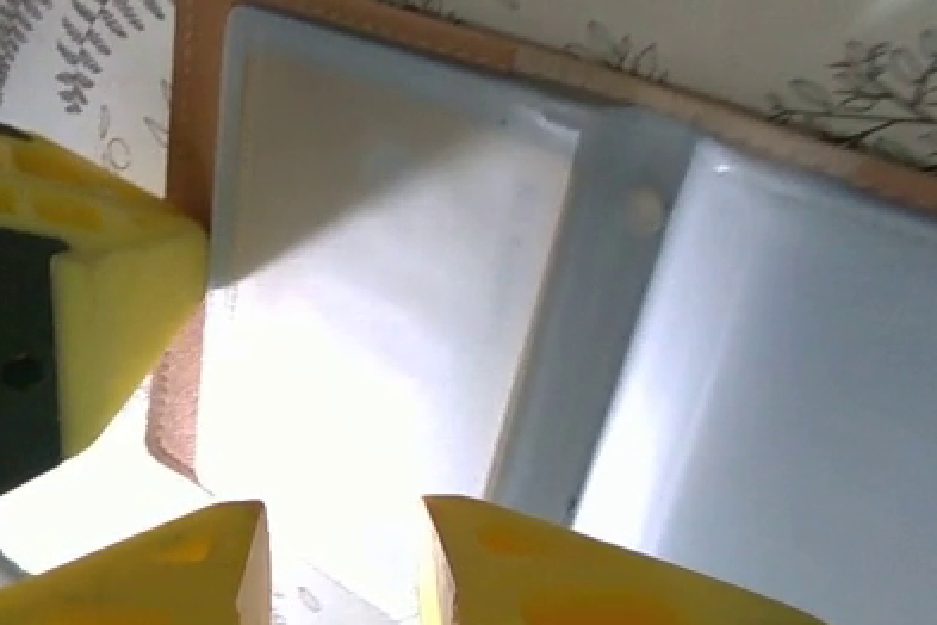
How far ahead of your fingertips is the open card holder at (387,242), counting only the way the gripper faces? A rough figure will do.

around 5 cm

